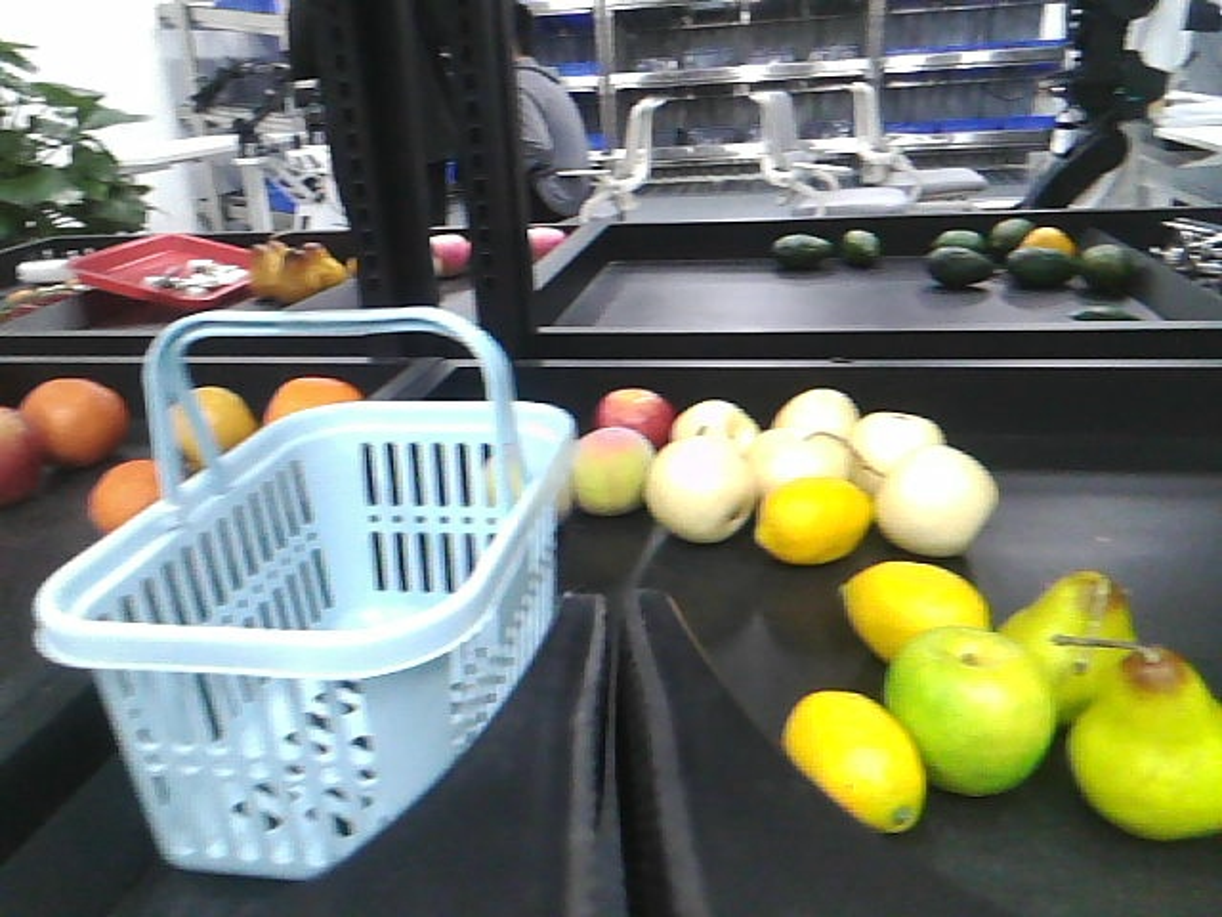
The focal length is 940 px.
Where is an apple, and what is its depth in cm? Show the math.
Pixel: (965, 688)
Edges: (916, 741), (1038, 667)
Size in the image = sqrt((1038 - 916)**2 + (741 - 667)**2) = 143 px
Real size ~ 7.1 cm
Distance = focal length * real size / size in the image = 940 * 7.1 / 143 = 46.7 cm
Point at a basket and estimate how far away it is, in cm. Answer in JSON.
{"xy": [325, 610], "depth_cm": 63.9}
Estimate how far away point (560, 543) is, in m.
0.76
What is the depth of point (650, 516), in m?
0.79
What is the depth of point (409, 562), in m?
0.65
